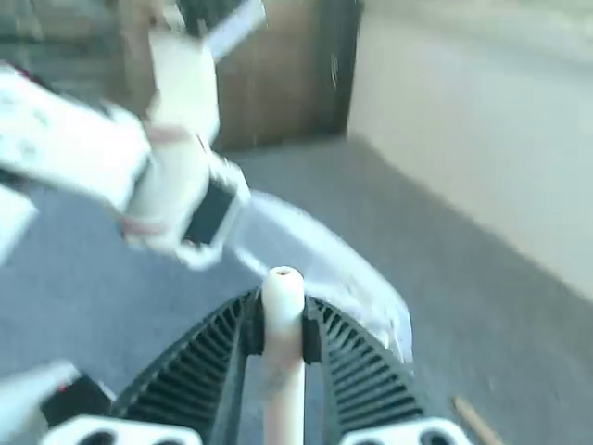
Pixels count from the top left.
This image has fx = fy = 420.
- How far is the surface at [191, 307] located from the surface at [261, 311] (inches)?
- Approx. 13.3 inches
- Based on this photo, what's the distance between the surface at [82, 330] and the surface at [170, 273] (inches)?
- Approx. 4.2 inches
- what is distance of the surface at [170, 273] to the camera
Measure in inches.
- Approx. 18.6 inches
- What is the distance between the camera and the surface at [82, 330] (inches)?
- Approx. 15.6 inches
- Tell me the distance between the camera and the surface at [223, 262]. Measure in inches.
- Approx. 19.5 inches
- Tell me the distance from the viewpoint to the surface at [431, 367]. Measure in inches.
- Approx. 15.8 inches
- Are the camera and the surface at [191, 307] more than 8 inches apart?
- Yep
